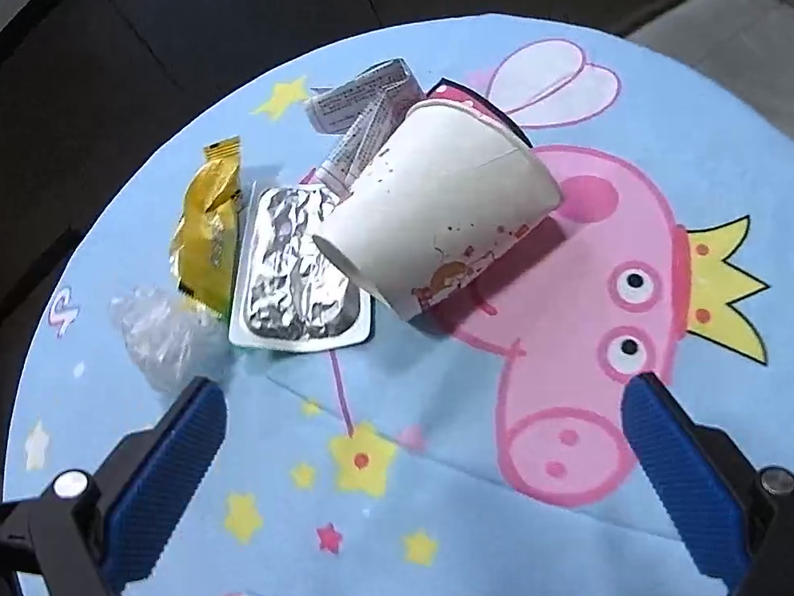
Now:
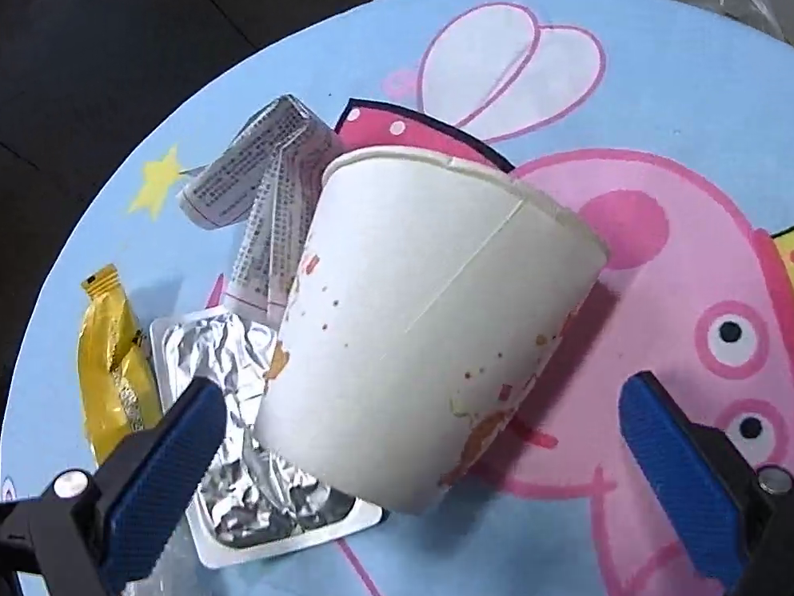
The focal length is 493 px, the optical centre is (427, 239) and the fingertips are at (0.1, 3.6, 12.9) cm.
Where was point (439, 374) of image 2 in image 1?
[434, 221]
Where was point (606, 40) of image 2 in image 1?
[626, 82]
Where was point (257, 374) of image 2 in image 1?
[321, 223]
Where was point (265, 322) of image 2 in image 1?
[339, 191]
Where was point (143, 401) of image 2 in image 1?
[227, 232]
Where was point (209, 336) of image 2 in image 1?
[295, 198]
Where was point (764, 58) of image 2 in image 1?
[734, 119]
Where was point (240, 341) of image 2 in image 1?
[315, 206]
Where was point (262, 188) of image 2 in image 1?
[366, 110]
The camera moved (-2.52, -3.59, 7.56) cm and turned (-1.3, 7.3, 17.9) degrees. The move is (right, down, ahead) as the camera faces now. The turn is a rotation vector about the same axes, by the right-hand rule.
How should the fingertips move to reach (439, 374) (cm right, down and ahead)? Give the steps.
In image 1: (434, 221)
Lens distortion: small
Corrected for the turn = (434, 221) rotated by (1.3, -7.3, -17.9) degrees = (364, 218)
Disparity in y = 218 - 374 = -156 px
Pixels from centre = 218 - 239 = -21 px
Depth = (focal length * move down - pixels from centre * move ahead) / disparity = (493 * (-3.59) - (-21) * 7.56) / (-156) = (-1769.87 - (-158.76)) / (-156) = -1611.11 / (-156) = 10.3 cm
Right of the camera = (x - centre x) * depth / focal length = (439 - 427) * 10.3 / 493 = 0.3 cm
Down from the camera = (y - centre y) * depth / focal length = (374 - 239) * 10.3 / 493 = 2.8 cm
From the fingertips = (right, down, depth) - fingertips = (0.3, 2.8, 10.3) - (0.1, 3.6, 12.9) = (0.2, -0.8, -2.6) cm
Between the fingers? maybe
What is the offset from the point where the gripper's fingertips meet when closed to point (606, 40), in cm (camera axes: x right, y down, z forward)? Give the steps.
In image 1: (626, 82)
Lens distortion: large, but it mostly cancels out here
Corrected for the turn = (626, 82) rotated by (1.3, -7.3, -17.9) degrees = (501, 33)
Disparity in x = 501 - 606 = -105 px
Pixels from centre = 501 - 427 = 74 px
Depth = (focal length * move right - pixels from centre * move ahead) / disparity = (493 * (-2.52) - 74 * 7.56) / (-105) = (-1242.36 - 559.44) / (-105) = -1801.8 / (-105) = 17.2 cm
Right of the camera ~ 7.0 cm
Down from the camera ~ -7.7 cm
From the fingertips = (right, down, depth) - fingertips = (7.0, -7.7, 17.2) - (0.1, 3.6, 12.9) = (6.9, -11.3, 4.3) cm
Between the fingers? no
